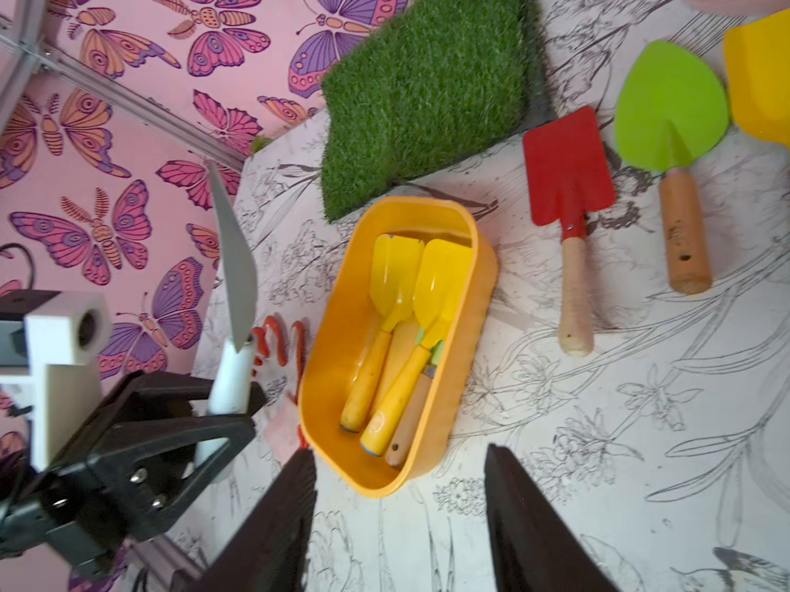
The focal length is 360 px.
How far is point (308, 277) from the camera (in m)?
0.55
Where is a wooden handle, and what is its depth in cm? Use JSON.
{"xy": [690, 279], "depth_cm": 22.0}
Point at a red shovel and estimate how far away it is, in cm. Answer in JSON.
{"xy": [565, 158], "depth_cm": 32.0}
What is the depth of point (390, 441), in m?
0.33
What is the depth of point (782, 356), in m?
0.21
